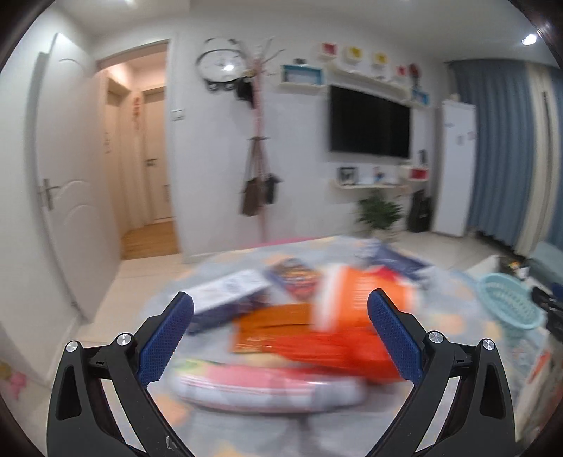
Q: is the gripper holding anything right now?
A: no, nothing
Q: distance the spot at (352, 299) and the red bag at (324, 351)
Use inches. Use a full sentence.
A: Taking depth into account, the spot at (352, 299) and the red bag at (324, 351) are 2.7 inches apart.
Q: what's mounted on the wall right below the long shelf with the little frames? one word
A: TV
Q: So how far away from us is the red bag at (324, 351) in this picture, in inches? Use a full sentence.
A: The estimated depth of the red bag at (324, 351) from the camera is 6.8 inches.
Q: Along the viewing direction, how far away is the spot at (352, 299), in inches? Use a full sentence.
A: The estimated depth of the spot at (352, 299) from the camera is 8.5 inches.
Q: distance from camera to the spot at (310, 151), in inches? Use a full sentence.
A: The spot at (310, 151) appears at a camera distance of 69.5 inches.
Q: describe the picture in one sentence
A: A gripper with blue pads faces a blurry pile of colourful packets on a table, in a white-walled room with an open door, a wall-mounted screen and blue curtains.
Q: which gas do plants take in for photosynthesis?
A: carbon dioxide
